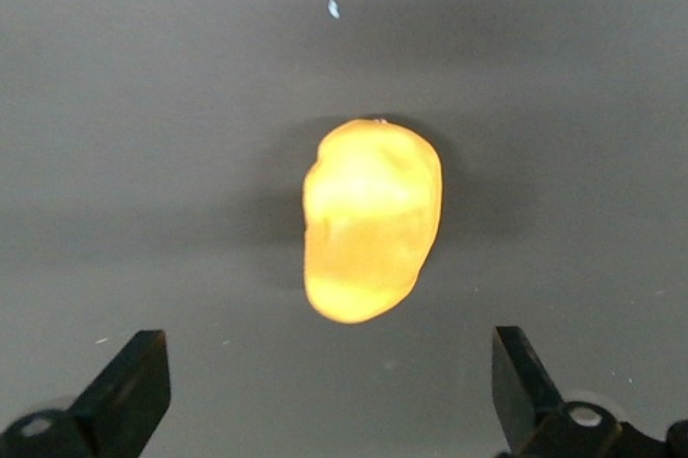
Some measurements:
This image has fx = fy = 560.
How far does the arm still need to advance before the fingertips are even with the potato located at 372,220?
5.8 centimetres
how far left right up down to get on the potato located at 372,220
Right by 1.2 centimetres and up by 3.1 centimetres
